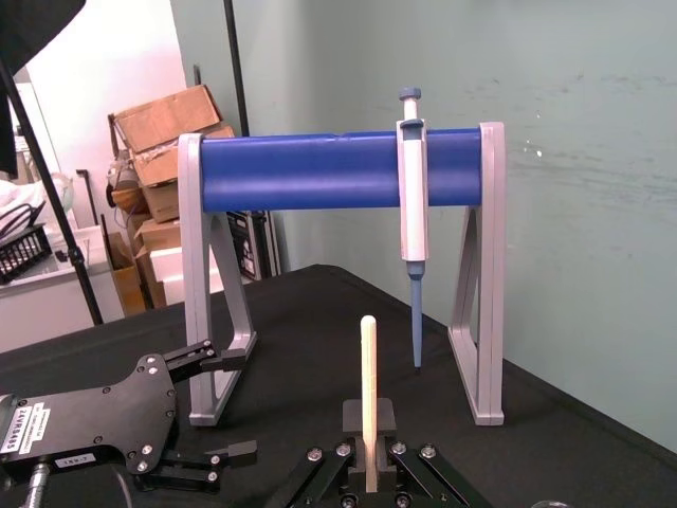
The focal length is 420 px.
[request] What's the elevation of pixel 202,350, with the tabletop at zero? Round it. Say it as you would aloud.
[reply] five inches
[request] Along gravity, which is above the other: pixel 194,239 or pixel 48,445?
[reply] pixel 194,239
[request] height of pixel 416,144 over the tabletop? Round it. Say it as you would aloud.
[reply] ten inches
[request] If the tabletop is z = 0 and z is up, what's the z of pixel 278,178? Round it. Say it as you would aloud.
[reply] nine inches
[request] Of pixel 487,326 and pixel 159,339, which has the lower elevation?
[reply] pixel 159,339
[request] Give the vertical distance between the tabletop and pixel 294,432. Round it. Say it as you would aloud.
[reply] zero inches
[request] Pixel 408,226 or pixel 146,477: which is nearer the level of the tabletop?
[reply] pixel 146,477
